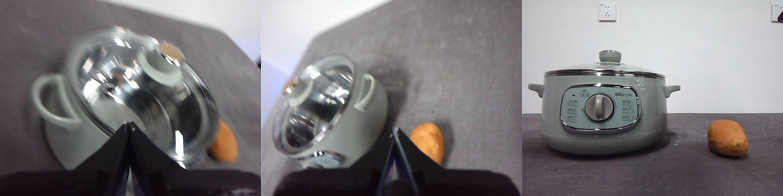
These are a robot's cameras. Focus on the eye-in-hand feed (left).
| the lid at (135, 95) separation from fingertips | 30.0 centimeters |
